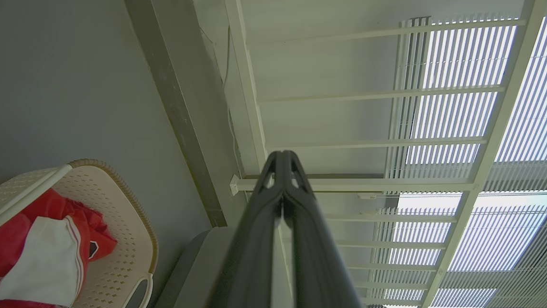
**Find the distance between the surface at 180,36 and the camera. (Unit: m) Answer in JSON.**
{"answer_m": 0.691}

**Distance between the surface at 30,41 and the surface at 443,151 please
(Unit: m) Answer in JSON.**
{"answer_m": 1.215}

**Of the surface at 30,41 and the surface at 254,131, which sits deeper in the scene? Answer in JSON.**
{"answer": "surface at 254,131"}

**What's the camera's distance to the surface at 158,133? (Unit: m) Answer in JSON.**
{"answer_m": 0.694}

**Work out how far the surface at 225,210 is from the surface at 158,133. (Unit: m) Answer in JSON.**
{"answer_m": 0.445}

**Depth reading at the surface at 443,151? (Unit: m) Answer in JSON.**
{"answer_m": 0.895}

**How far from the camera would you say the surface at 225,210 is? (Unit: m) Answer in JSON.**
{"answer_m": 0.990}

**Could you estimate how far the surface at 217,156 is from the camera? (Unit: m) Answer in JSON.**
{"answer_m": 0.926}

